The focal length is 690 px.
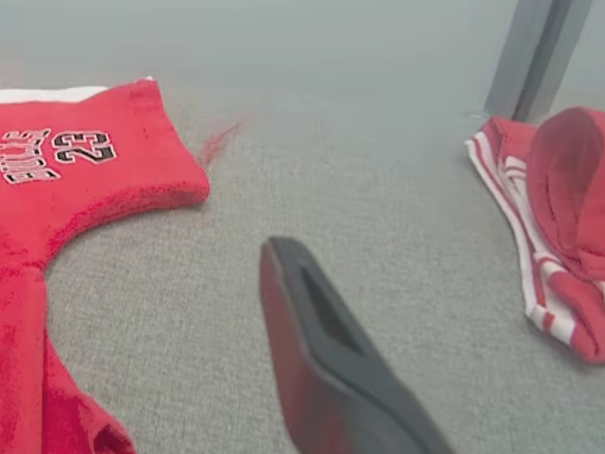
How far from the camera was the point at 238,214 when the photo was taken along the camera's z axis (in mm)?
349

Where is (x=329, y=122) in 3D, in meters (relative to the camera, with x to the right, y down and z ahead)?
(0.016, -0.067, 0.459)

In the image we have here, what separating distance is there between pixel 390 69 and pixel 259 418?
58.7 centimetres

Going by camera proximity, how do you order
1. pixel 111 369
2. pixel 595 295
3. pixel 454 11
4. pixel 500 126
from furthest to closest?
1. pixel 454 11
2. pixel 500 126
3. pixel 595 295
4. pixel 111 369

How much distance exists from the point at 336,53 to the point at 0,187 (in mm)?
520

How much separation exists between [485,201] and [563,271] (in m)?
0.084

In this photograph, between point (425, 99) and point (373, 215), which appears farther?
point (425, 99)

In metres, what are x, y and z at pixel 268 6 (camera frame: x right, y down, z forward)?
(-0.035, -0.235, 0.742)

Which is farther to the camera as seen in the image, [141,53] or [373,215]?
[141,53]

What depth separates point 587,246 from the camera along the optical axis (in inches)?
12.80

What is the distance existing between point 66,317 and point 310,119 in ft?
0.780

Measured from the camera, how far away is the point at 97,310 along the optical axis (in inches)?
10.88

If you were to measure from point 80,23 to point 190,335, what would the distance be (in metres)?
0.591

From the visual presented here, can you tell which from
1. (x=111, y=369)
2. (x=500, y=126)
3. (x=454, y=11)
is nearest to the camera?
(x=111, y=369)

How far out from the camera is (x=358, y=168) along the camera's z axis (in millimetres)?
408

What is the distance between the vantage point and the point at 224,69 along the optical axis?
77.7cm

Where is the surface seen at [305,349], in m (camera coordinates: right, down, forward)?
(0.000, 0.015, 0.091)

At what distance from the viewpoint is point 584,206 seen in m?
0.331

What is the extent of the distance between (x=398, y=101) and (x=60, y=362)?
1.993 ft

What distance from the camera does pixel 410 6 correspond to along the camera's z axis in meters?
0.740

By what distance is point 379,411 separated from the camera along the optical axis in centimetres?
8.2

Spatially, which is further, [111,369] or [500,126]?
[500,126]

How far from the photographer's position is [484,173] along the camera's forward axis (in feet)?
1.356
